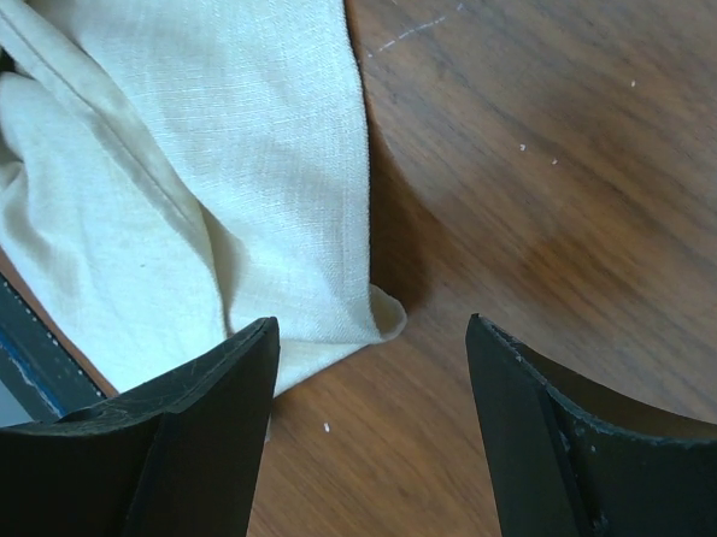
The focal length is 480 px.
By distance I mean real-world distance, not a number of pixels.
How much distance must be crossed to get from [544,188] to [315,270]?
89mm

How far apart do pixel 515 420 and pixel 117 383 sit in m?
0.28

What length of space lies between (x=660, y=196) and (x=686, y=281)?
3.0 centimetres

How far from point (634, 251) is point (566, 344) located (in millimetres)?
43

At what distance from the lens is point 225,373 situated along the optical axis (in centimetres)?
10.0

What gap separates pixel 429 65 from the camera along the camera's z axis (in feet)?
0.56

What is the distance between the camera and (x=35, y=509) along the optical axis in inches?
1.99

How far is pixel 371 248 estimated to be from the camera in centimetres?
20.7

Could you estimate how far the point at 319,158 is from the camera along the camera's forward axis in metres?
0.19

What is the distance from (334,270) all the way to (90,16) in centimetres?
17.0

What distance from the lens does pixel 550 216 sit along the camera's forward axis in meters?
0.17

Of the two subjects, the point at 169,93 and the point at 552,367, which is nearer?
the point at 552,367

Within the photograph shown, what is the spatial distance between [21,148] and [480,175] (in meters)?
0.24

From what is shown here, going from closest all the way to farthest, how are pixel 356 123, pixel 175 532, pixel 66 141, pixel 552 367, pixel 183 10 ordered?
pixel 175 532 < pixel 552 367 < pixel 356 123 < pixel 183 10 < pixel 66 141

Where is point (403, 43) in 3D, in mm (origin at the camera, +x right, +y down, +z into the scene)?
(16, -82, 173)

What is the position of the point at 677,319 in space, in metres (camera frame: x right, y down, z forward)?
(0.109, 0.017, 0.156)

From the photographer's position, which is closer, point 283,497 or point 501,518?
point 501,518

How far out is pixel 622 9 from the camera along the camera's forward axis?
0.451ft

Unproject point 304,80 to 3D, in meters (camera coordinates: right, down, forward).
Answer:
(-0.022, -0.077, 0.193)

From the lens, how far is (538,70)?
0.15m

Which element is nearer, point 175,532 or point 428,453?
point 175,532

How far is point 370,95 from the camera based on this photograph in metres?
0.18

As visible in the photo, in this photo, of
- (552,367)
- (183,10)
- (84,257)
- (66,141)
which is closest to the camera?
(552,367)
